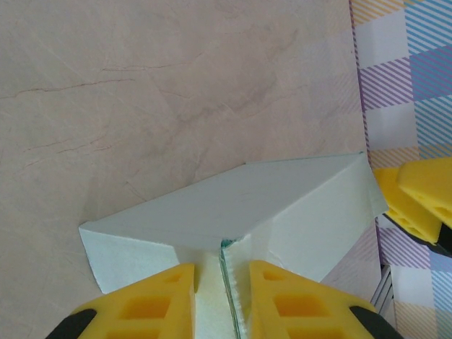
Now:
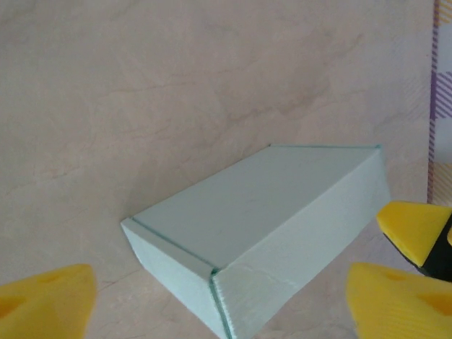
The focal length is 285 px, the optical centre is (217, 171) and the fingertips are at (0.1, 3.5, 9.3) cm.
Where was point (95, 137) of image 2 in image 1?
[2, 154]
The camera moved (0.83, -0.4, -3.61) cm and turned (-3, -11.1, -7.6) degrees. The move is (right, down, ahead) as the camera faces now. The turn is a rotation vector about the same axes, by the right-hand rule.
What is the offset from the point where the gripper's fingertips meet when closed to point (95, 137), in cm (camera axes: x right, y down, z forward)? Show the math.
Match in image 1: (2, 154)
Lens distortion: small
Without the rotation = (2, 154) rotated by (3, 11.1, 7.6) degrees = (82, 120)
Disparity in y = 120 - 137 = -17 px
Pixels from centre = 120 - 171 = -51 px
Depth = (focal length * move down - pixels from centre * move ahead) / disparity = (285 * (-0.4) - (-51) * (-3.61)) / (-17) = (-114 - 184.11) / (-17) = -298.11 / (-17) = 17.5 cm
Right of the camera = (x - centre x) * depth / focal length = (95 - 217) * 17.5 / 285 = -7.5 cm
Down from the camera = (y - centre y) * depth / focal length = (137 - 171) * 17.5 / 285 = -2.1 cm
From the fingertips = (right, down, depth) - fingertips = (-7.5, -2.1, 17.5) - (0.1, 3.5, 9.3) = (-7.6, -5.6, 8.2) cm
Between the fingers? no
